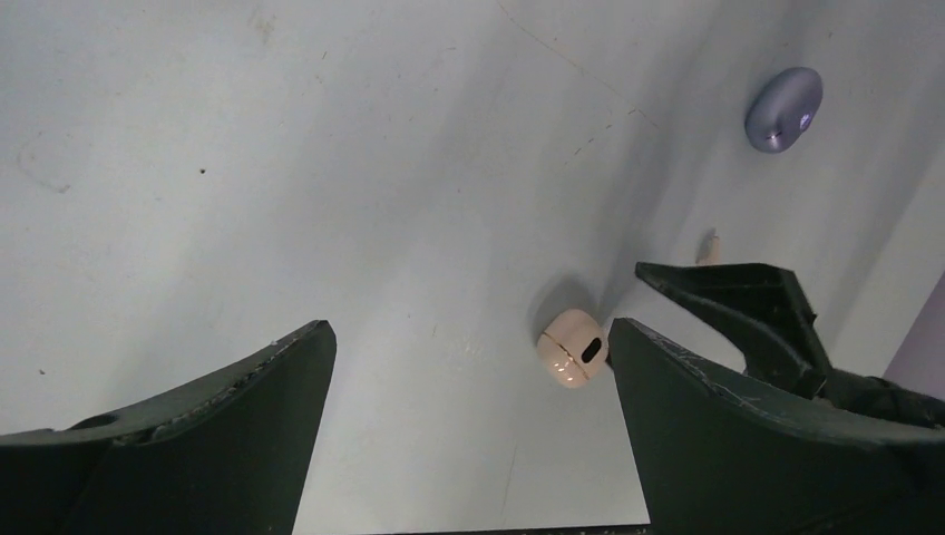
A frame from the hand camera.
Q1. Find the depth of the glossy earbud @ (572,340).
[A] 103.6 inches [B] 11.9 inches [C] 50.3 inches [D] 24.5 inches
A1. B

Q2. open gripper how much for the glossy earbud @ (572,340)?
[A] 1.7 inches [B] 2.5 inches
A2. A

